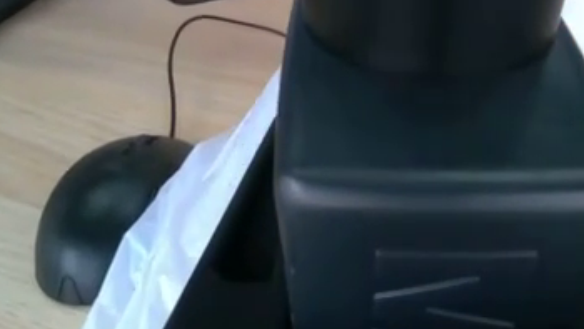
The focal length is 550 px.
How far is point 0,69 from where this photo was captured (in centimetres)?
37.7

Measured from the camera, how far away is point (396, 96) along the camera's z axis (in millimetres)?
62

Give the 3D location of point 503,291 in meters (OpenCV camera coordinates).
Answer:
(0.024, 0.014, 0.061)

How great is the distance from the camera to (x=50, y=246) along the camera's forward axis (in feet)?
0.762

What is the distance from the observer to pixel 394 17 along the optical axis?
6.0 cm

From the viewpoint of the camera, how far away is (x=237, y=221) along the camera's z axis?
0.088 meters

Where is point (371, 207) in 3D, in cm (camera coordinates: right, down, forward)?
(0.8, 0.4, 5.4)

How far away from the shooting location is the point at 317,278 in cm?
6.2

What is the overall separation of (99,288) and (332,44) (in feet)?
0.620

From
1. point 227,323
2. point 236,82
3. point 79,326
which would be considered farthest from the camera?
point 236,82

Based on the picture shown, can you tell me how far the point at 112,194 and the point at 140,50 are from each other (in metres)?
0.180

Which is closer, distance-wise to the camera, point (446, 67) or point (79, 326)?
point (446, 67)

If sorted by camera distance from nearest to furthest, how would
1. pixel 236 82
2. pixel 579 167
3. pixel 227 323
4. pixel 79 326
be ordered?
1. pixel 579 167
2. pixel 227 323
3. pixel 79 326
4. pixel 236 82

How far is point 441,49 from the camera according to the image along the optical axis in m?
0.060

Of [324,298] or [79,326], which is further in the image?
[79,326]

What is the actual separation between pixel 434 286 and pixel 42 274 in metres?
0.209

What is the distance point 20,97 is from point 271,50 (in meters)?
0.156

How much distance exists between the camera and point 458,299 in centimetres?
6.2

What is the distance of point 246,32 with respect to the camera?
15.82 inches

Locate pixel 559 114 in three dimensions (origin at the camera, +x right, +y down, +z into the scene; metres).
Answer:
(0.030, -0.005, 0.058)

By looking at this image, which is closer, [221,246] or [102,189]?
[221,246]

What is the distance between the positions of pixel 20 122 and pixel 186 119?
91mm
